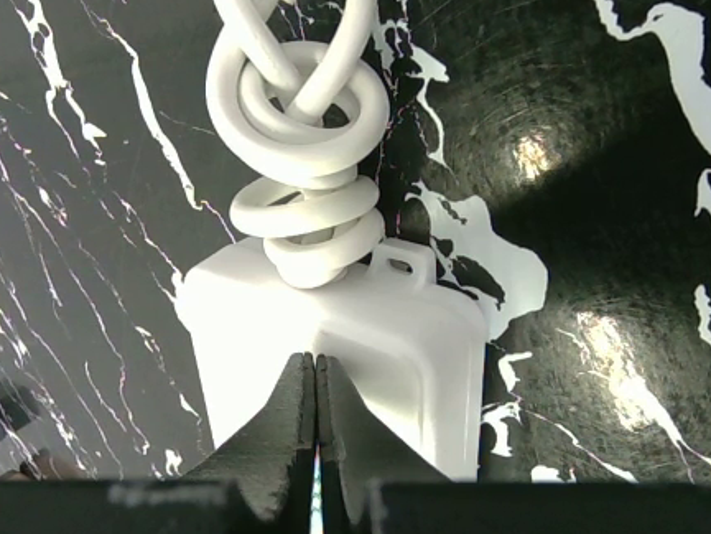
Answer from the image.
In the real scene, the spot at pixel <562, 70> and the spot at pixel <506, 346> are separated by 7 cm, point to point.
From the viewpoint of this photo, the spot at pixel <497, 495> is 3 cm away.
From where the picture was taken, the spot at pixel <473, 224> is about 15 cm away.
